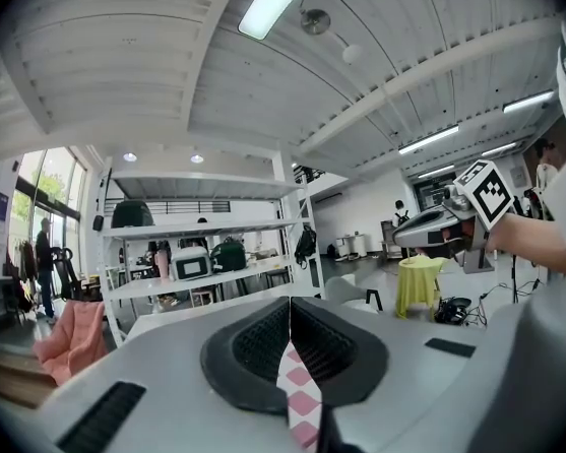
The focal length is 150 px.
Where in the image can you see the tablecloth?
(296, 396)

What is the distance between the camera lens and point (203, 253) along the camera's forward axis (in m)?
1.167

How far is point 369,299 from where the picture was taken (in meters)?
1.272

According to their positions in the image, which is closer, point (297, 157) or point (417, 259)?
point (417, 259)

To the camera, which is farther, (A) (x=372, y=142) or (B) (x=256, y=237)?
(B) (x=256, y=237)

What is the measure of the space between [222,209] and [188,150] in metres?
2.931

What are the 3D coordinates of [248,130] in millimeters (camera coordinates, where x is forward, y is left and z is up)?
(2016, 521, 1418)

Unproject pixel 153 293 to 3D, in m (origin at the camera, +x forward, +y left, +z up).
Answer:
(0.834, 0.884, -0.460)

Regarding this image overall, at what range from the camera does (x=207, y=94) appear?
1284mm

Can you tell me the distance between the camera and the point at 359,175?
3866 mm

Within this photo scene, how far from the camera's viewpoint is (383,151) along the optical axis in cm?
296.5

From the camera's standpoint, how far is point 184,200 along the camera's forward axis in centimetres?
156.0

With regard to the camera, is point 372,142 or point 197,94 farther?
point 372,142

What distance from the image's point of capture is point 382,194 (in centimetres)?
410.5

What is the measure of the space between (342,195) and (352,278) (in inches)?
132.87

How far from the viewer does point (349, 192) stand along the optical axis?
4923mm

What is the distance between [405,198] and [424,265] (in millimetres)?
3353

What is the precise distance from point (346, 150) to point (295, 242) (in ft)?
7.625
